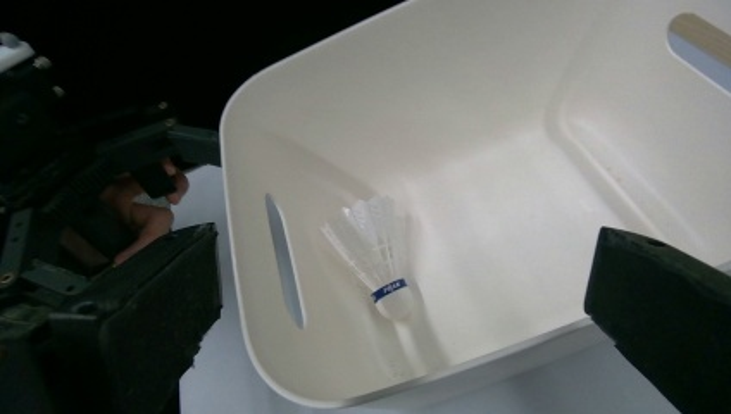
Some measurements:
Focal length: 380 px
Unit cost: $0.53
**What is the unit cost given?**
$0.53

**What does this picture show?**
A white shuttlecock with a blue band lies inside a white bin, with dark gripper jaws at the edges of the view.

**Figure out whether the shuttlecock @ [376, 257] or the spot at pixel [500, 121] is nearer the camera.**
the shuttlecock @ [376, 257]

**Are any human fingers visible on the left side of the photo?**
Yes, some fingers can be seen on the left.

